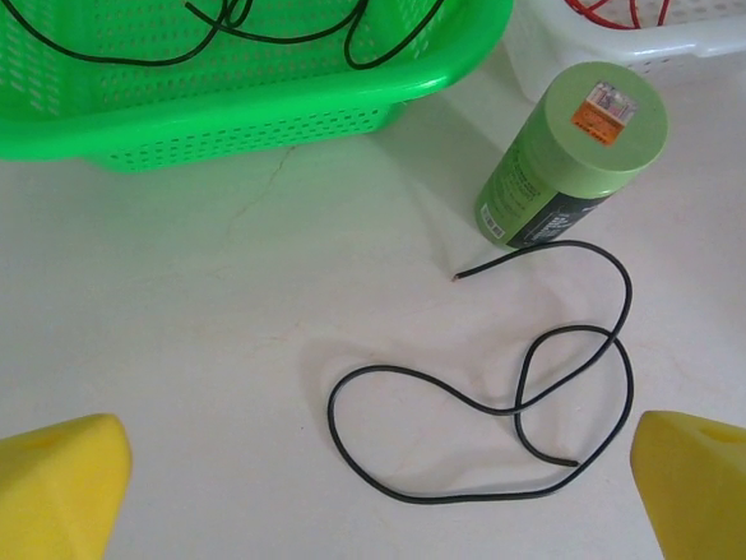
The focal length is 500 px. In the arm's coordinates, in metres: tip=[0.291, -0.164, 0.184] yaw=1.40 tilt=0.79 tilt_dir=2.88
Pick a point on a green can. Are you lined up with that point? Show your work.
Green can: pixel (574, 152)
Spot straight below the gripper: (350, 432)
Gap right in the picture ≈ 0.080 m
Gap up in the picture ≈ 0.098 m
Picture right, in the arm's axes = (cos(yaw), sin(yaw)) = (cos(1.40), sin(1.40)) = (0.170, 0.985)
Picture up, in the arm's axes = (-sin(yaw), cos(yaw)) = (-0.985, 0.170)
Move = gap right × picture right + gap up × picture up = 0.080 × (0.170, 0.985) + 0.098 × (-0.985, 0.170) = (-0.083, 0.095) m
Goal = tip + move = (0.291, -0.164) + (-0.083, 0.095) = (0.208, -0.069) m
Distance to move = √((-0.083)² + 0.095²) = 0.126 m
Lined up (within 0.02 m)? 0.126 ≥ 0.02, so no
